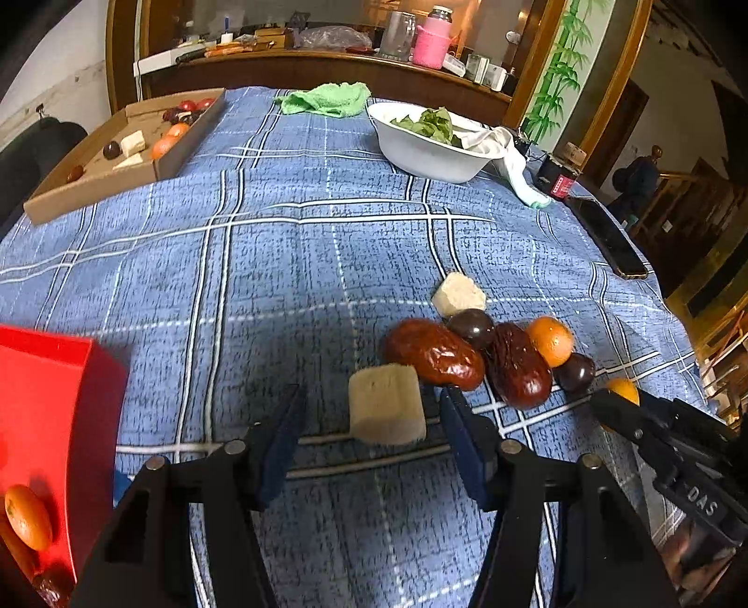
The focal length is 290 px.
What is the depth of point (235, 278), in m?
0.15
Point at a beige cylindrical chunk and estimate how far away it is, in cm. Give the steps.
Pixel: (385, 404)
Endpoints: (349, 405), (421, 403)
Size in pixels = sqrt((421 - 349)^2 + (405 - 403)^2) = 72 px
Real size: about 2.7 cm
Distance = focal length * real size / size in pixels = 290 * 2.7 / 72 = 10.9 cm
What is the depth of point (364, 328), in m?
0.15
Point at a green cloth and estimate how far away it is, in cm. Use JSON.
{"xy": [333, 100], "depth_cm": 34.0}
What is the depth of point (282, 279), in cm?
15.8
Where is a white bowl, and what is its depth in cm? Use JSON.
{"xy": [409, 150], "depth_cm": 23.0}
